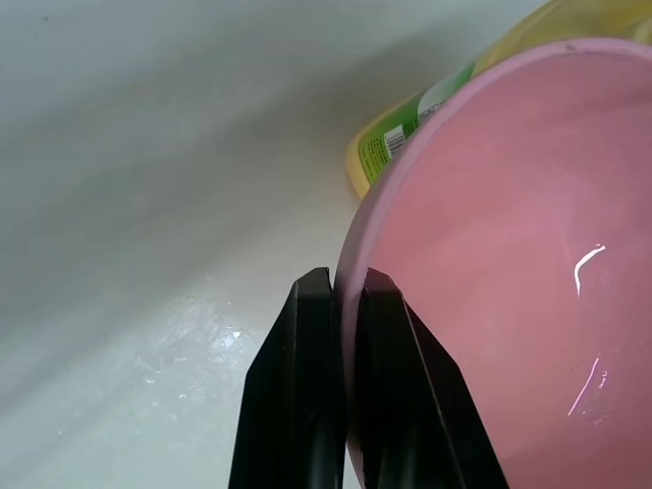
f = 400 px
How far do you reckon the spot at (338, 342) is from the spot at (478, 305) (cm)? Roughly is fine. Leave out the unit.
9
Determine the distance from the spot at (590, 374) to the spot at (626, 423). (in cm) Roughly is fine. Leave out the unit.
2
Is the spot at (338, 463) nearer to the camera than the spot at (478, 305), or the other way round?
spot at (338, 463)
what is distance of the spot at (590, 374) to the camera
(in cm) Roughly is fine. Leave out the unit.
15
